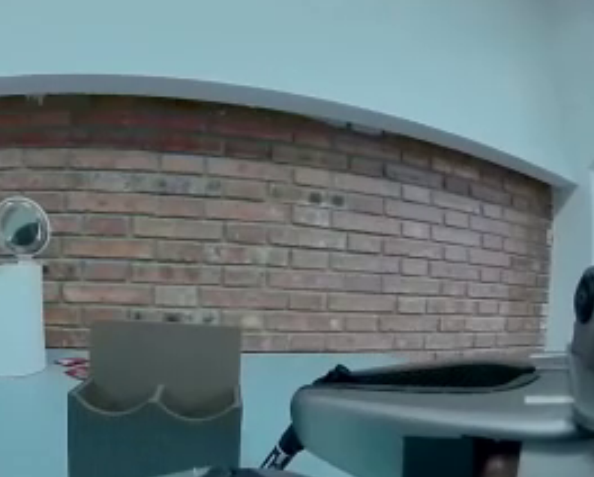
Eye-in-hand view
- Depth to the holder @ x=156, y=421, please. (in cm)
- 23 centimetres
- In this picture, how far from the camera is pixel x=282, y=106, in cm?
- 88 centimetres
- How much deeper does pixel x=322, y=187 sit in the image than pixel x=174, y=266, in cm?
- 17 centimetres
